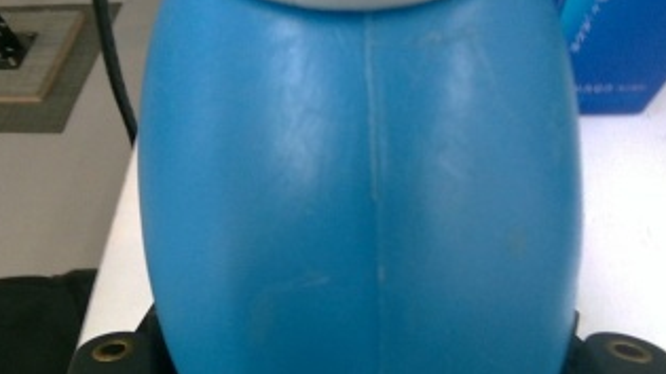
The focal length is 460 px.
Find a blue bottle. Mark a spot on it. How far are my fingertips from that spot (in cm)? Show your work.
Where the fingertips would meet: pixel (333, 269), depth ≈ 11.2 cm
Blue bottle: pixel (358, 233), depth ≈ 5.4 cm
Forward = object depth - fingertip depth = 5.4 - 11.2 = -5.8 cm
Right of the fingertips ≈ -0.2 cm
Down from the fingertips ≈ -0.8 cm
Straight-line distance = √(forward² + right² + down²) = √((-5.8)² + (-0.2)² + (-0.8)²) = 5.9 cm
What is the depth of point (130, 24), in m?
1.511
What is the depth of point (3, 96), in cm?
138.4
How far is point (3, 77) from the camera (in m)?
1.428
